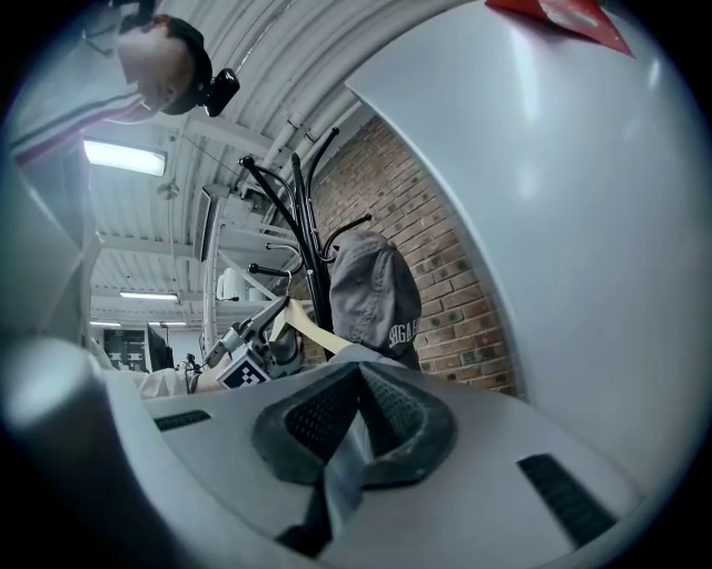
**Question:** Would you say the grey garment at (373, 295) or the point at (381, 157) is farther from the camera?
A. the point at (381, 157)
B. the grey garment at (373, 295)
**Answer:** A. the point at (381, 157)

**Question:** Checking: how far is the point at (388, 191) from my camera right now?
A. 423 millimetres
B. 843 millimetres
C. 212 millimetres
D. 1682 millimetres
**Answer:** B. 843 millimetres

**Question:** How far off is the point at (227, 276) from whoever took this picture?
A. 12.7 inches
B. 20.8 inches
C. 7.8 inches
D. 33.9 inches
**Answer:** D. 33.9 inches

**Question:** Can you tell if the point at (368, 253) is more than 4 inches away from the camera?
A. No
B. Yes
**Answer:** B. Yes

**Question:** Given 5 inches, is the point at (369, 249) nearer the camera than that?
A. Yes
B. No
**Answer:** B. No

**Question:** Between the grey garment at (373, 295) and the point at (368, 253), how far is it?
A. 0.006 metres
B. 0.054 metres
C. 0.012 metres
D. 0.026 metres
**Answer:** B. 0.054 metres

